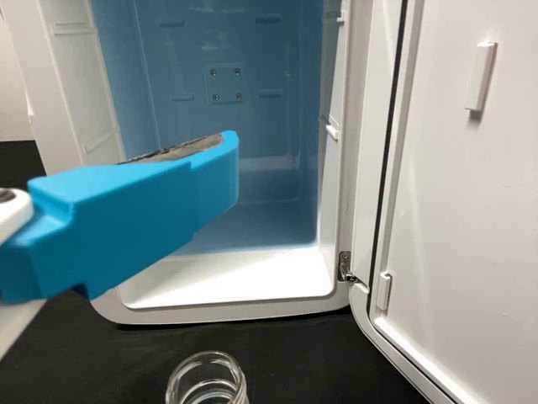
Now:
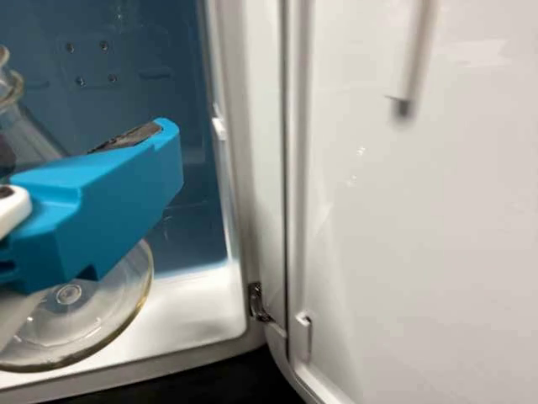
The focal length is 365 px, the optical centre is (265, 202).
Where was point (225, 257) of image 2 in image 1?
[314, 240]
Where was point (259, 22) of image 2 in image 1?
[378, 63]
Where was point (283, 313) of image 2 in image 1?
[369, 272]
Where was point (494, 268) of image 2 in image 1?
[530, 220]
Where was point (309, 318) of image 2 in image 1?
[391, 275]
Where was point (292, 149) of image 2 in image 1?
[393, 147]
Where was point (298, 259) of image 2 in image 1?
[387, 229]
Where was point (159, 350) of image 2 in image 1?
[266, 297]
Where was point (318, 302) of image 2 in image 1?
[399, 262]
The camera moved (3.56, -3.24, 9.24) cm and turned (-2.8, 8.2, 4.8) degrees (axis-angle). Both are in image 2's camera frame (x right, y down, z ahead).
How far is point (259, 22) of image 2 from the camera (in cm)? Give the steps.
In image 1: (378, 63)
Lens distortion: small
Corrected for the turn = (378, 63) rotated by (2.8, -8.2, -4.8) degrees = (312, 40)
Shift in x = 312 - 259 = 53 px
Pixels from centre = 312 - 265 = 47 px
Depth = (focal length × move right - pixels from centre × move ahead) / shift = (365 × 3.56 - 47 × 9.24) / 53 = (1299.4 - 434.28) / 53 = 865.12 / 53 = 16.3 cm
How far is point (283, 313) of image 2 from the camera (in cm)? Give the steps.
In image 1: (369, 272)
Lens distortion: small
Corrected for the turn = (369, 272) rotated by (2.8, -8.2, -4.8) degrees = (318, 245)
Shift in y = 245 - 313 = -68 px
Pixels from centre = 245 - 202 = 43 px
Depth = (focal length × move down - pixels from centre × move ahead) / shift = (365 × (-3.24) - 43 × 9.24) / (-68) = (-1182.6 - 397.32) / (-68) = -1579.92 / (-68) = 23.2 cm
